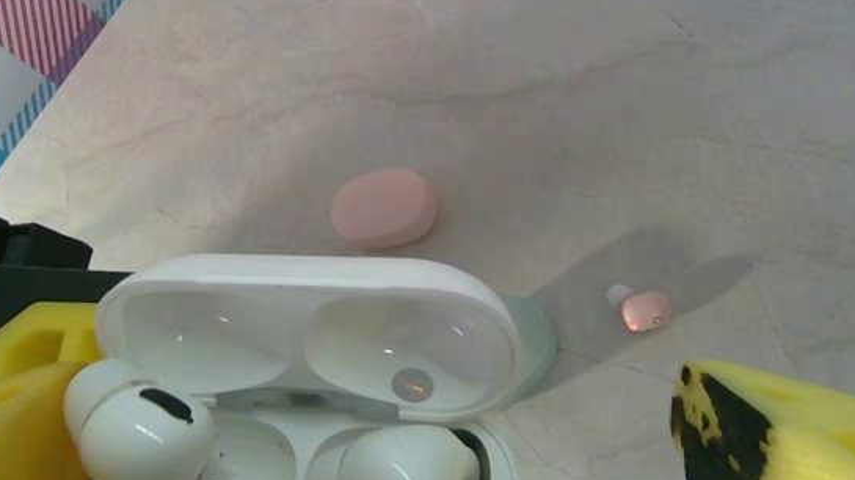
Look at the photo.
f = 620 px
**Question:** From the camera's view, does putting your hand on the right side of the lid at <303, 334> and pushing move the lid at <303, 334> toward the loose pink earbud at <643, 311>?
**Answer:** no

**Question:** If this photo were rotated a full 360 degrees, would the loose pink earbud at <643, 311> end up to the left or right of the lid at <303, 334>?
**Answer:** right

